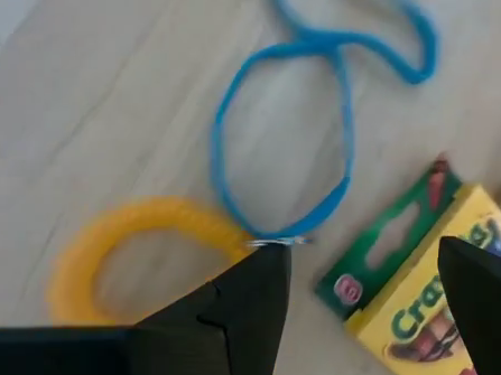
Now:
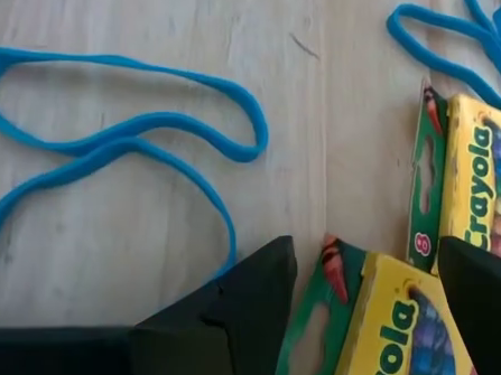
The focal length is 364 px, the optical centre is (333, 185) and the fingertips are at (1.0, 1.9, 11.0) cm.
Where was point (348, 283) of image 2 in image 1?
[441, 198]
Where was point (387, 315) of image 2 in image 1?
[466, 229]
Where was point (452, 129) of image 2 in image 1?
out of view
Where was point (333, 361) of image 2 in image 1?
[409, 248]
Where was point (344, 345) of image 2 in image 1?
[422, 241]
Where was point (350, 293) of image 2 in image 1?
[439, 206]
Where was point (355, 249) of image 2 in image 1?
[455, 177]
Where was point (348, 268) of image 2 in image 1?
[445, 188]
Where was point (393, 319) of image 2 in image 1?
[470, 235]
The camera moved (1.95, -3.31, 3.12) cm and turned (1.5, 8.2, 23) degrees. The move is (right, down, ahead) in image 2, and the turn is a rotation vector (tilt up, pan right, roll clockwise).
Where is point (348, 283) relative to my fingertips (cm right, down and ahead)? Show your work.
Same point in image 1: (441, 198)
Lens distortion: small
With the camera's turn undone = (441, 198) rotated by (-1.5, -8.2, -23) degrees = (386, 175)
Disparity in y = 175 − 283 = -108 px
Pixels from centre = 175 − 185 = -10 px
Depth = (focal length × move down − pixels from centre × move ahead) ÷ disparity = (364 × (-3.31) − (-10) × 3.12) ÷ (-108) = (-1204.84 − (-31.2)) ÷ (-108) = -1173.64 ÷ (-108) = 10.9 cm
Right of the camera = (x − centre x) × depth ÷ focal length = (348 − 333) × 10.9 ÷ 364 = 0.4 cm
Down from the camera = (y − centre y) × depth ÷ focal length = (283 − 185) × 10.9 ÷ 364 = 2.9 cm
From the fingertips = (right, down, depth) − fingertips = (0.4, 2.9, 10.9) − (1.0, 1.9, 11.0) = (-0.6, 1.0, -0.1) cm
Would the fingertips close on that exact spot? yes
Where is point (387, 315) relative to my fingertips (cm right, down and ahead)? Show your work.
Same point in image 1: (466, 229)
Lens distortion: small
With the camera's turn undone = (466, 229) rotated by (-1.5, -8.2, -23) degrees = (419, 193)
Disparity in y = 193 − 315 = -122 px
Pixels from centre = 193 − 185 = 8 px
Depth = (focal length × move down − pixels from centre × move ahead) ÷ disparity = (364 × (-3.31) − 8 × 3.12) ÷ (-122) = (-1204.84 − 24.96) ÷ (-122) = -1229.8 ÷ (-122) = 10.1 cm
Right of the camera = (x − centre x) × depth ÷ focal length = (387 − 333) × 10.1 ÷ 364 = 1.5 cm
Down from the camera = (y − centre y) × depth ÷ focal length = (315 − 185) × 10.1 ÷ 364 = 3.6 cm
From the fingertips = (right, down, depth) − fingertips = (1.5, 3.6, 10.1) − (1.0, 1.9, 11.0) = (0.5, 1.7, -0.9) cm
Would the fingertips close on that exact spot? maybe
